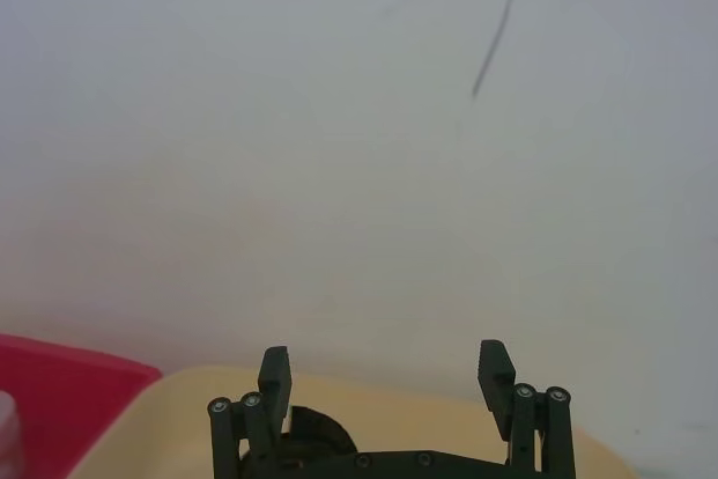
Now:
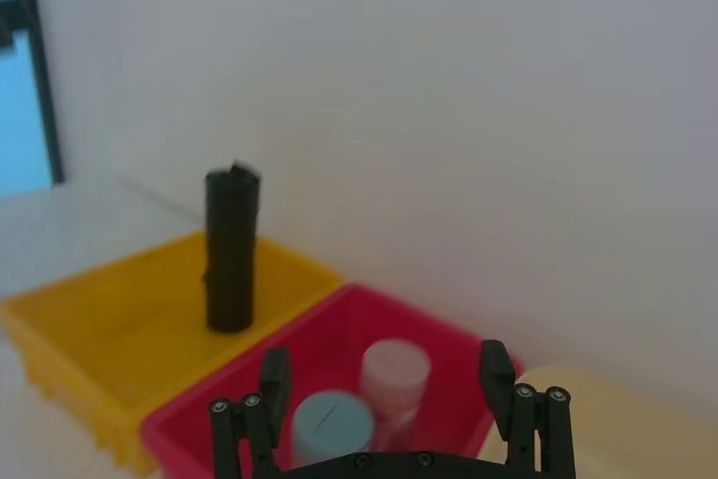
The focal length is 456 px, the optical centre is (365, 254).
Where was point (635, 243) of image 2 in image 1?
[292, 161]
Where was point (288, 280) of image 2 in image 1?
out of view
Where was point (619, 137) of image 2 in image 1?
[246, 45]
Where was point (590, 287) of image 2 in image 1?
[265, 216]
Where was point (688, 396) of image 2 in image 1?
[377, 305]
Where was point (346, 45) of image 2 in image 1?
out of view
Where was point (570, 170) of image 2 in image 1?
[209, 89]
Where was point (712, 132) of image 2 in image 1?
[327, 32]
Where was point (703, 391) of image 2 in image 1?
[387, 297]
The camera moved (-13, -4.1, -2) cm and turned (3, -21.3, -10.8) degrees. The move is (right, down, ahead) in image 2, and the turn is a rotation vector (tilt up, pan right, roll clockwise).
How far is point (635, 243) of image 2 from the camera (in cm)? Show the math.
In image 1: (292, 161)
Lens distortion: small
Corrected for the turn = (292, 161) rotated by (-3, 21.3, 10.8) degrees = (479, 189)
Disparity in x = 479 - 635 = -156 px
Pixels from centre = 479 - 365 = 114 px
Depth = (focal length * move right - pixels from centre * move ahead) / disparity = (456 * (-13) - 114 * (-2)) / (-156) = (-5928 - (-228)) / (-156) = -5700 / (-156) = 36.5 cm
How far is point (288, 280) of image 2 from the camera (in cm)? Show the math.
In image 1: out of view, so can't triangulate
Estimated depth: about 51.7 cm
